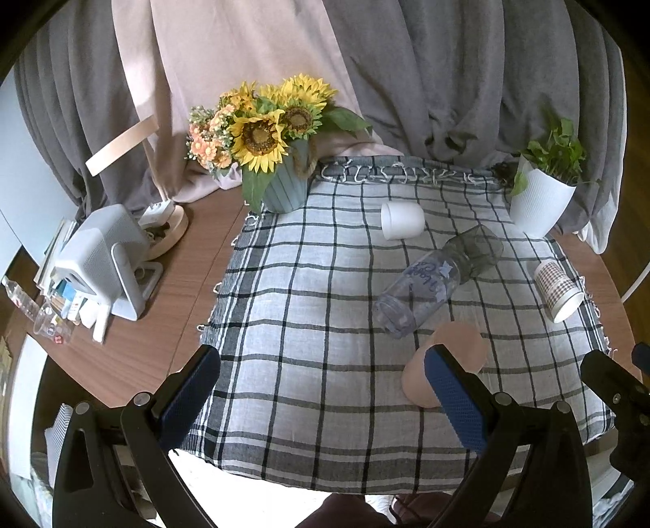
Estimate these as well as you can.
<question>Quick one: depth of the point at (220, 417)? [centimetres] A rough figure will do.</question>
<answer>Roughly 27 cm.</answer>
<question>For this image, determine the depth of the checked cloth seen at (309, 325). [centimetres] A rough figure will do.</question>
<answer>Looks like 34 cm.</answer>
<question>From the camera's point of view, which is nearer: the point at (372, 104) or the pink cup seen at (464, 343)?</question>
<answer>The pink cup seen at (464, 343) is closer to the camera.</answer>
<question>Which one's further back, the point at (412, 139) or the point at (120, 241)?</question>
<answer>the point at (412, 139)</answer>
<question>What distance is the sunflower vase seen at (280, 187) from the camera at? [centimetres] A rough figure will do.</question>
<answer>The sunflower vase seen at (280, 187) sits about 45 cm away.</answer>
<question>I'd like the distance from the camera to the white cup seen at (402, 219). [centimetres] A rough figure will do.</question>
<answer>The camera is 38 cm from the white cup seen at (402, 219).</answer>
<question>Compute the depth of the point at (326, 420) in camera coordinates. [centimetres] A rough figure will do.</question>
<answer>Somewhere near 26 cm.</answer>
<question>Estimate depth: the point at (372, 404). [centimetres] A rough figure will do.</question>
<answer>26 cm.</answer>
